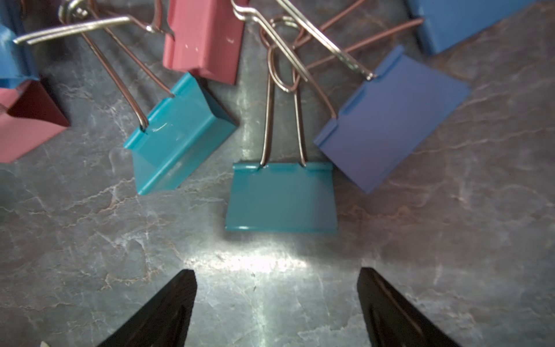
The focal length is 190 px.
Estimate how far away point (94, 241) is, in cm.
12.9
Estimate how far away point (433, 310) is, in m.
0.109
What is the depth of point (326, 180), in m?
0.096
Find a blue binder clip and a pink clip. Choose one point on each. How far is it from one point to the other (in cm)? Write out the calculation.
Blue binder clip: pixel (282, 199), depth: about 9.4 cm
Pink clip: pixel (203, 51), depth: about 8.6 cm
Offset across the image: about 7.1 cm
Depth offset = 9.4 - 8.6 = 0.8 cm
Distance = sqrt(offset across the image^2 + depth offset^2) = sqrt(7.1^2 + 0.8^2) = 7.1 cm
